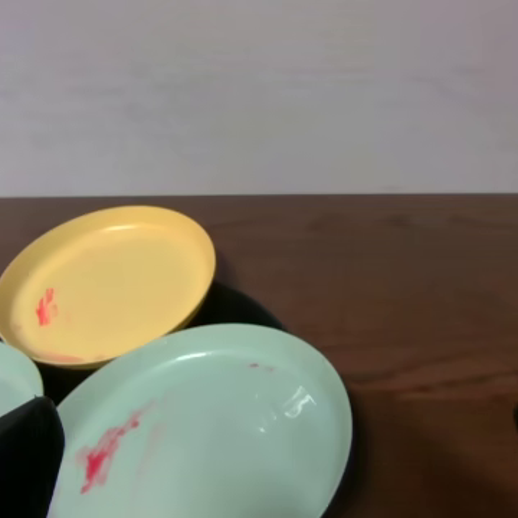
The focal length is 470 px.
<question>how far left or right do the fingers have to go to be in line with the yellow plate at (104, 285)</question>
<answer>Left 153 mm.</answer>
<question>Going 120 mm along the direction the fingers point: short of the yellow plate still? True or false?</question>
<answer>True.</answer>
